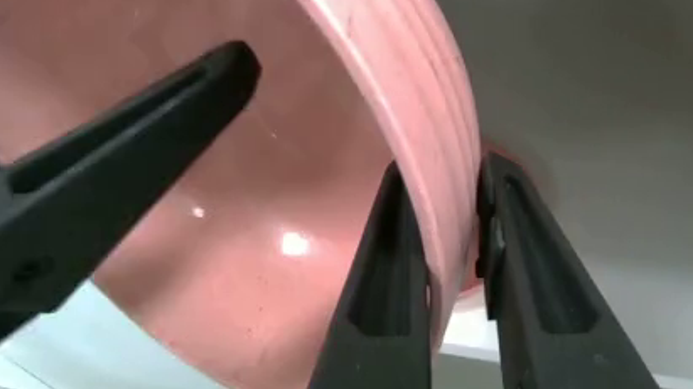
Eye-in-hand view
What's the camera's distance to the bowl at (253, 167)?
Options: 18.0 cm | 4.1 cm | 11.0 cm | 6.8 cm
18.0 cm
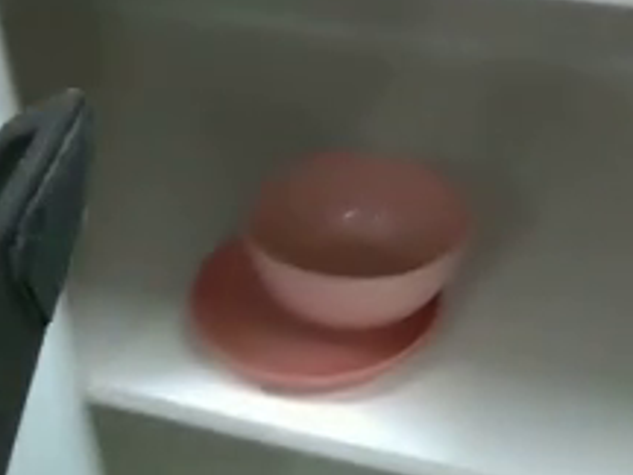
What's the camera's distance to the spot at (156, 365)?
Options: 180.8 cm | 104.6 cm | 35.1 cm | 60.6 cm
60.6 cm
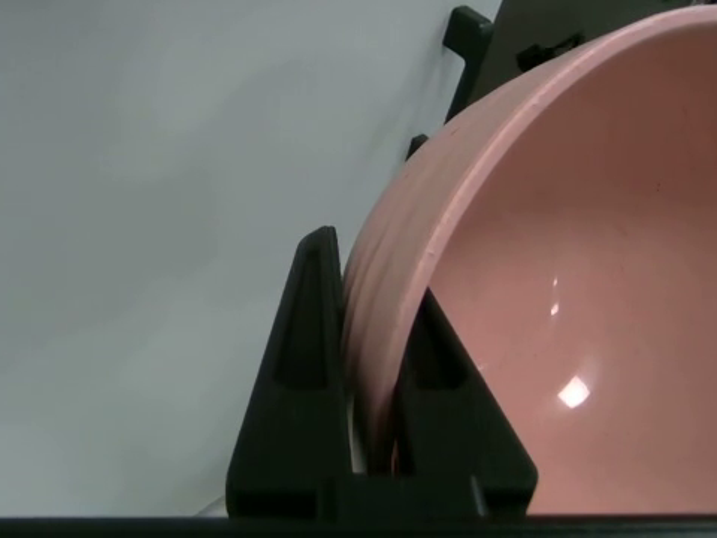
What's the camera's distance to the spot at (602, 256)?
Options: 16.6 cm | 5.5 cm | 3.2 cm | 9.6 cm
16.6 cm
